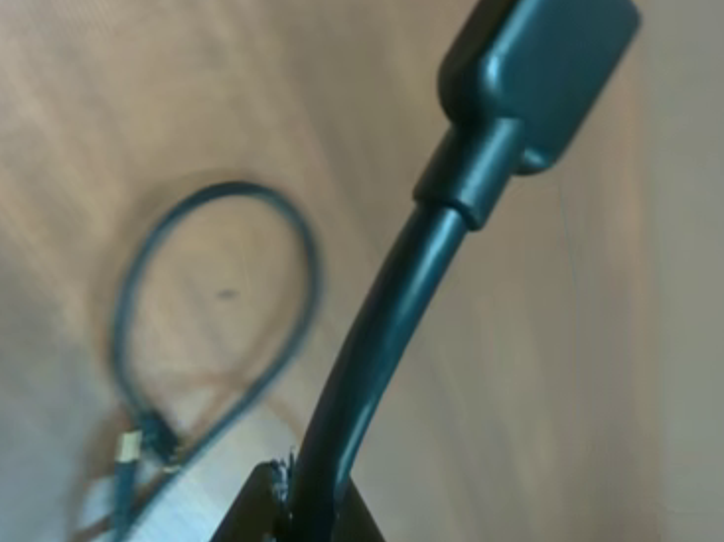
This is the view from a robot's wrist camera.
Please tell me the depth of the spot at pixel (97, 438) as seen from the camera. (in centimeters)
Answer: Around 24.8 cm.
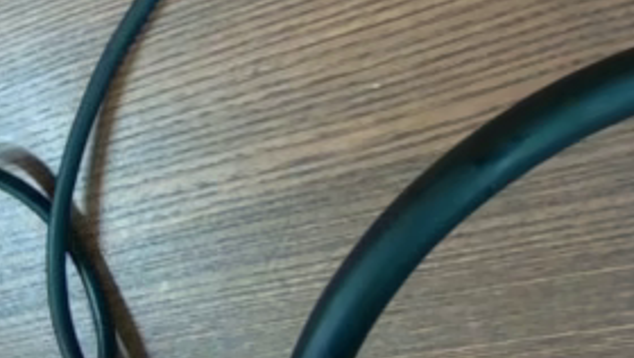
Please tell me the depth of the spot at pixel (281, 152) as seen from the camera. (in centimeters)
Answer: Around 20.0 cm.
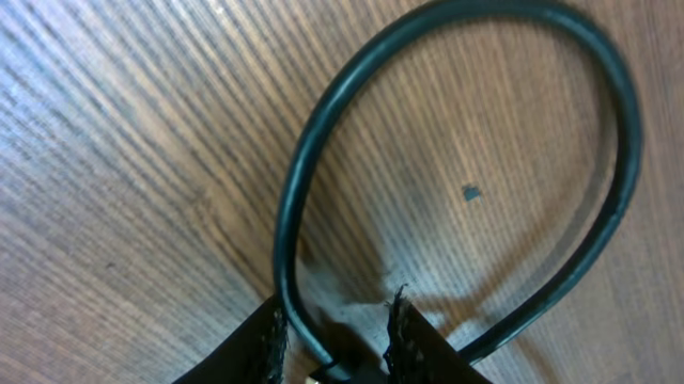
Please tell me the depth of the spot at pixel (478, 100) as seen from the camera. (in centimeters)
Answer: Around 8.7 cm.
